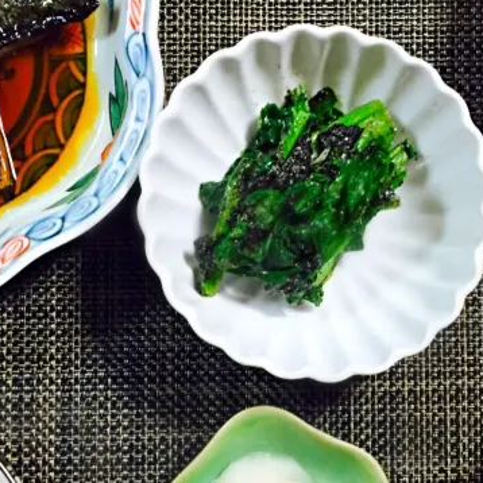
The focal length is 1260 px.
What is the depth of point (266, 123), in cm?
40.0
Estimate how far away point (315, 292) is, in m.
0.398
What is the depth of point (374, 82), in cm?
40.2
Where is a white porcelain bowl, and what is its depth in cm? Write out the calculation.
Location: (397, 239)
Edge pixels: (197, 72), (437, 331)
Apparent span = sqrt((437 - 197)^2 + (331 - 72)^2) = 353 px
Physical span: about 11.2 cm
Distance from the camera = focal length * physical span / apparent span = 1260 * 11.2 / 353 = 40.0 cm
